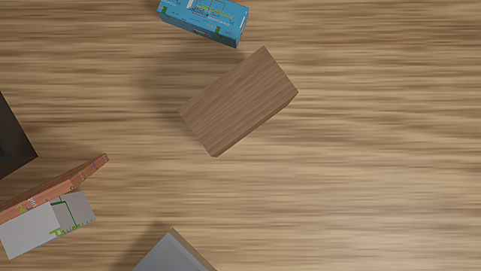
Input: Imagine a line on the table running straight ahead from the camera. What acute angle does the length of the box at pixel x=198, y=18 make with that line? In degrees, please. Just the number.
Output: 66
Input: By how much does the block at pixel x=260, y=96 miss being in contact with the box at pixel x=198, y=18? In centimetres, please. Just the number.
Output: 3.2
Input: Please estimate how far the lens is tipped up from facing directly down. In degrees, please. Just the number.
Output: 4
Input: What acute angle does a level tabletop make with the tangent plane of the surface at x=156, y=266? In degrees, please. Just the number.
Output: 0
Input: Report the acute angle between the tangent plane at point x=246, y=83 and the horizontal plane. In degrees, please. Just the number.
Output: 0
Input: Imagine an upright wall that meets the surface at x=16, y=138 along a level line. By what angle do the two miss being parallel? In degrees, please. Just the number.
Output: 0
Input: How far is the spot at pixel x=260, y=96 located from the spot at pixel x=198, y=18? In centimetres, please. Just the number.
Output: 11.9
